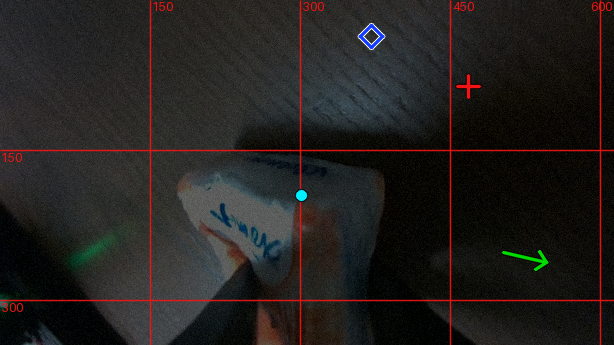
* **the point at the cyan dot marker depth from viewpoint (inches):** 3
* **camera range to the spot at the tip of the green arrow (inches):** 3
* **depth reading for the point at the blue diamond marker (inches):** 3
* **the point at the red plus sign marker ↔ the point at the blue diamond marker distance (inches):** 1
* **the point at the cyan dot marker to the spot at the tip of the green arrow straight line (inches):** 2
